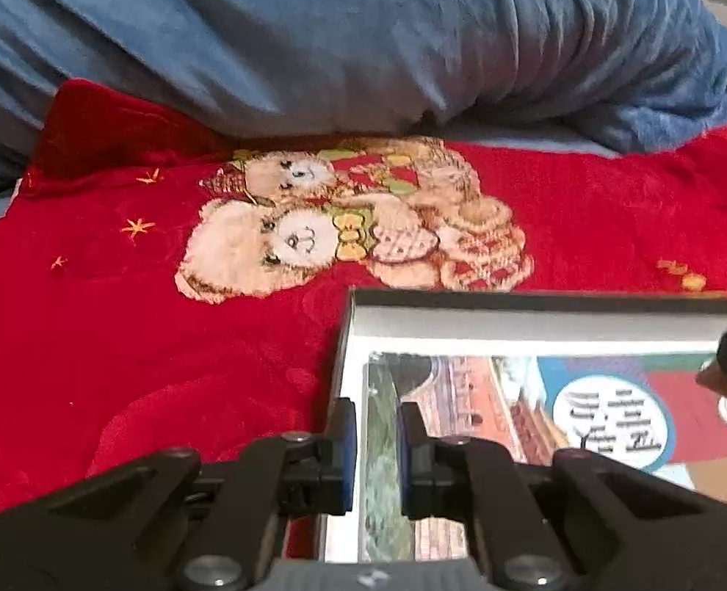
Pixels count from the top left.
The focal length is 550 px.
The depth at the rolled blue blanket at (263, 27) is 19.4 in.
The z-distance from the camera to the red bear-print blanket at (87, 343) is 13.0 in.
In camera coordinates, point (537, 211) has a depth of 20.1 in.
From where the picture was taken, point (589, 441) is about 11.0 in away.
Comparing point (643, 441) and point (496, 335), the more distant object is point (496, 335).
Point (667, 462) is more remote from the camera than point (83, 506) by 7.5 in.
